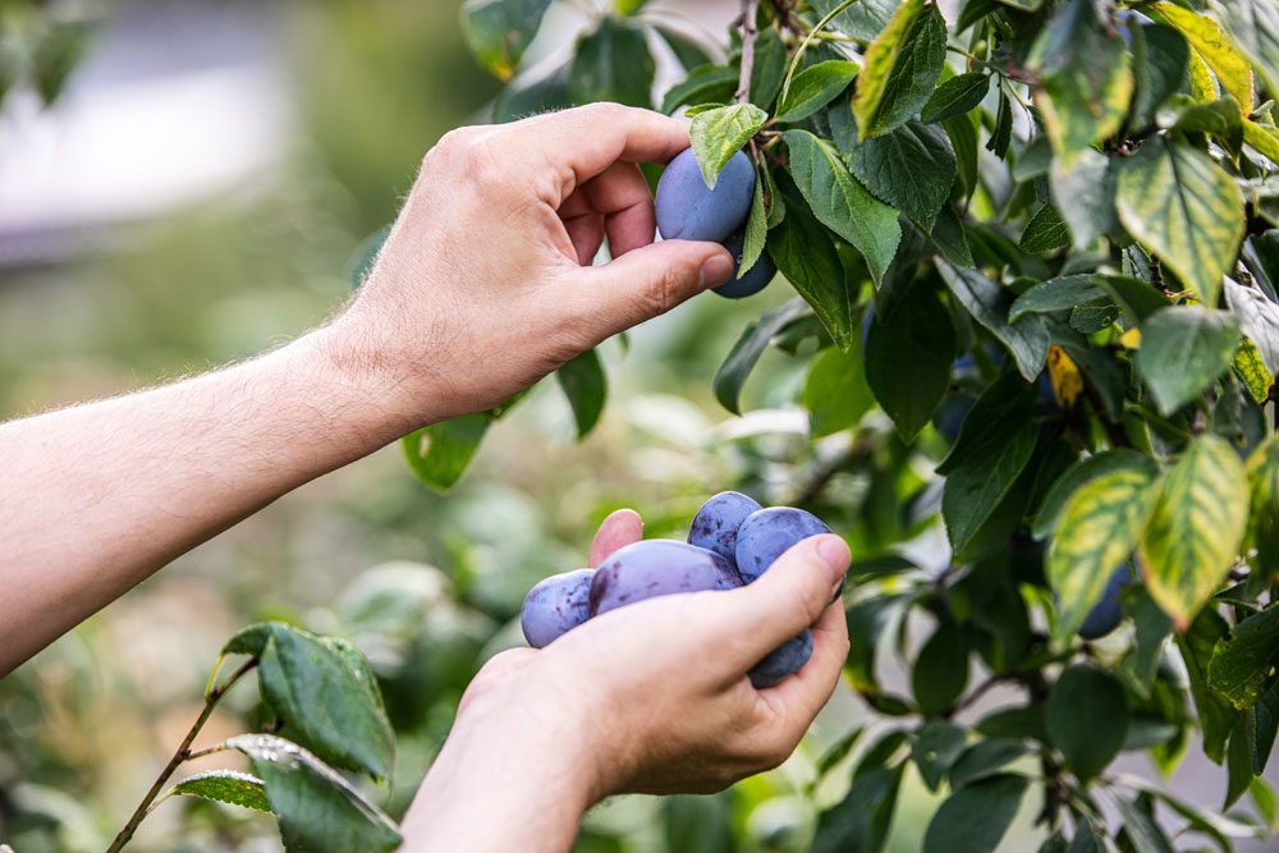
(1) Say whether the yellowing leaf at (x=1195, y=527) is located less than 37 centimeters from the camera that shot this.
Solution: no
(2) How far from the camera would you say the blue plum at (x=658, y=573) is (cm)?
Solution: 68.0 centimeters
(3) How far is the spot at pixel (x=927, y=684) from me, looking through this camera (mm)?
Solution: 894 millimeters
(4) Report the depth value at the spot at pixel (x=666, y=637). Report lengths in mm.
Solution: 652 millimeters
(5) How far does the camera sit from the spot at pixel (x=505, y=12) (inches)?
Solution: 35.6 inches
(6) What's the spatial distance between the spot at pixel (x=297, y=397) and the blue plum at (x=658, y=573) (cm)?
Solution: 18.6 centimeters
